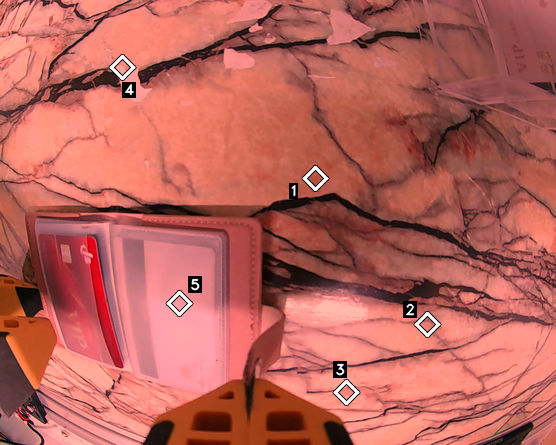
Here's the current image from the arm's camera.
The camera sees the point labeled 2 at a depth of 13 centimeters.
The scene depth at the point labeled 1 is 13 centimeters.
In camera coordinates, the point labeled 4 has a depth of 13 centimeters.
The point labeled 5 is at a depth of 13 centimeters.
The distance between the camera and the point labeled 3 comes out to 15 centimeters.
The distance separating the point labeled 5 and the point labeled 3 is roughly 11 centimeters.
